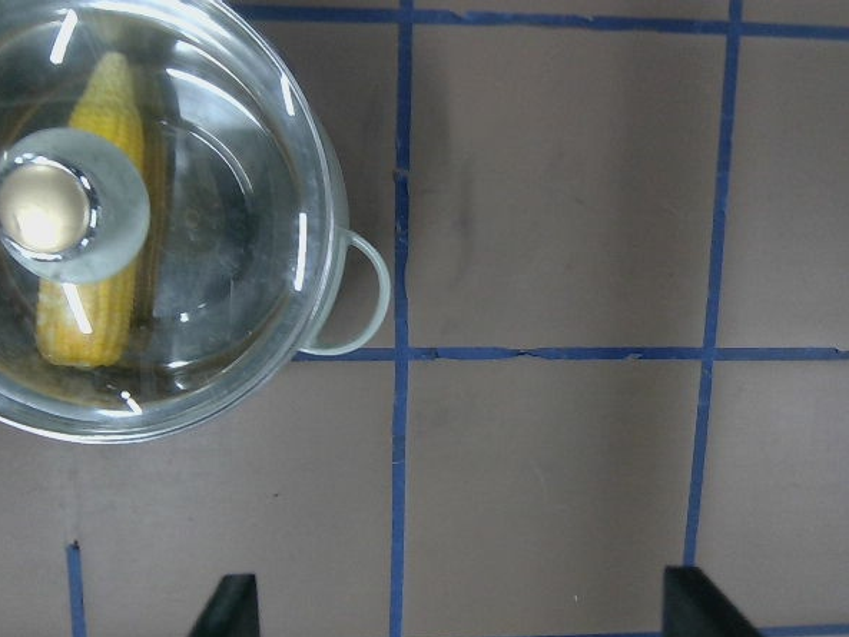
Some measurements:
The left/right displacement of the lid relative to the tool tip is 135 millimetres to the left.
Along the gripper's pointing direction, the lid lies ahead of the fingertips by 155 millimetres.
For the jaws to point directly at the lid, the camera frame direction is up.
